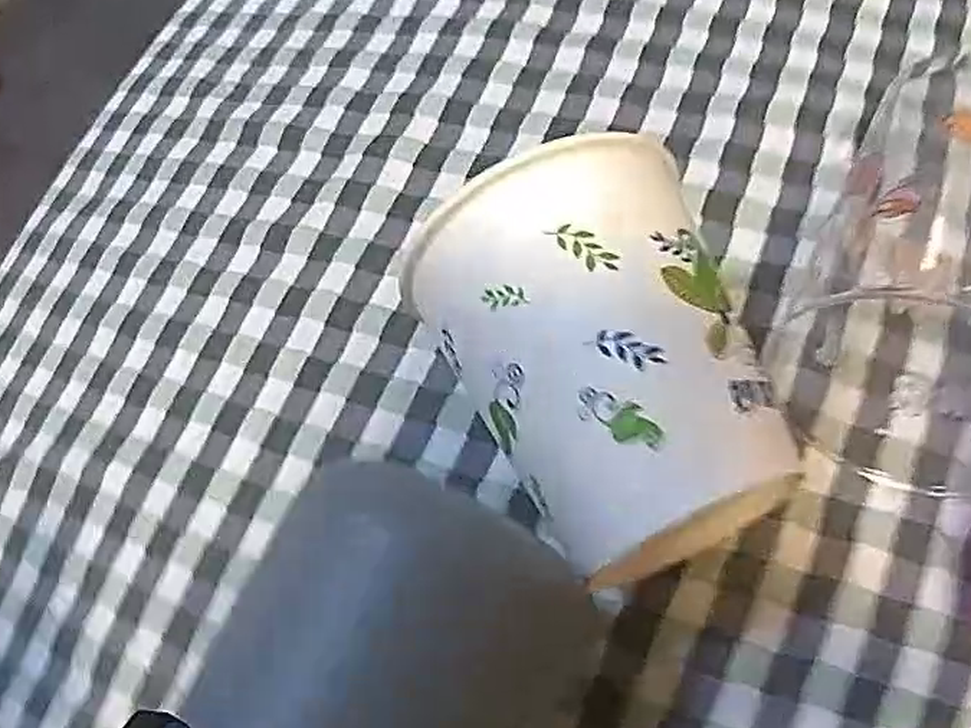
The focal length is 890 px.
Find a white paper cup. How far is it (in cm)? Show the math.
Position in the image: (564, 276)
Edge pixels: (480, 409), (730, 302)
Size in the image = √((730 − 480)² + (409 − 302)²) = 272 px
Real size ≈ 5.7 cm
Distance = focal length × real size / size in the image = 890 × 5.7 / 272 = 18.7 cm
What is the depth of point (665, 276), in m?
0.177
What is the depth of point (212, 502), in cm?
23.9
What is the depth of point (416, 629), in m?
0.150
